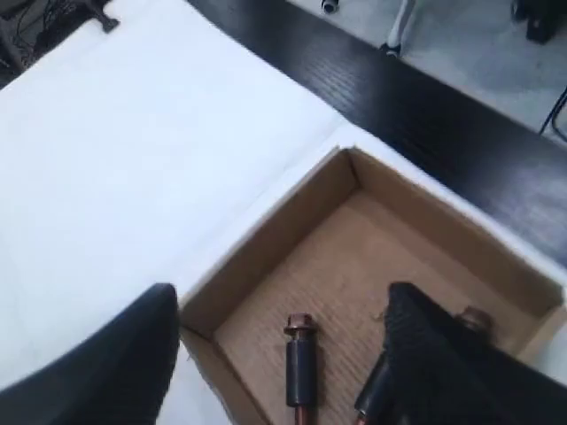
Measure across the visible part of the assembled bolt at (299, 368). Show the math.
Actual span: about 1.9 cm
Endpoints: (285, 368), (317, 368)
Span in pixels = 317 - 285 = 32 px
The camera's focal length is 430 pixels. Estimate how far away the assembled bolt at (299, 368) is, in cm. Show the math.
Distance = focal length * actual span / span in pixels = 430 * 1.9 / 32 = 25.5 cm
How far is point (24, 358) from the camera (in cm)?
34.4
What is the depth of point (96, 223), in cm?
39.3
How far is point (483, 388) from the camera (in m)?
0.070
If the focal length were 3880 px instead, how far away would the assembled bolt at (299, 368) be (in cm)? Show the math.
Distance = focal length * actual span / span in pixels = 3880 * 1.9 / 32 = 230.4 cm
